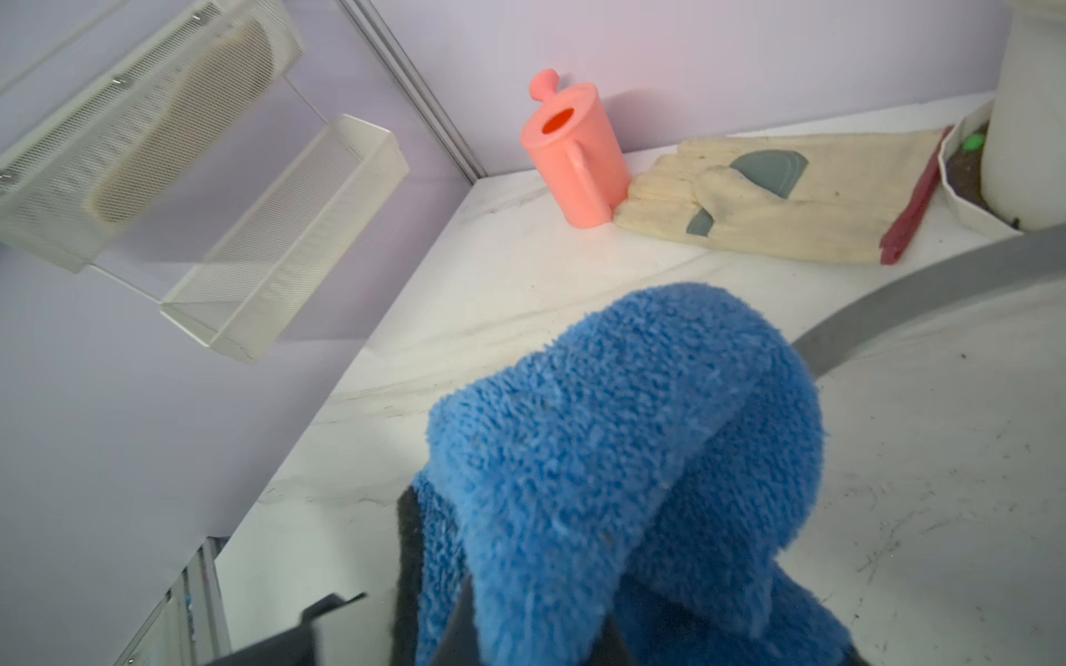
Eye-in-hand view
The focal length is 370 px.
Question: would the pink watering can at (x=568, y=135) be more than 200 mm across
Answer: Nope

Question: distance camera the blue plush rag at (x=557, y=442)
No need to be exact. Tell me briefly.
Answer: Roughly 63 mm.

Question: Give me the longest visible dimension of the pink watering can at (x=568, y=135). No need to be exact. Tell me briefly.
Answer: around 205 mm

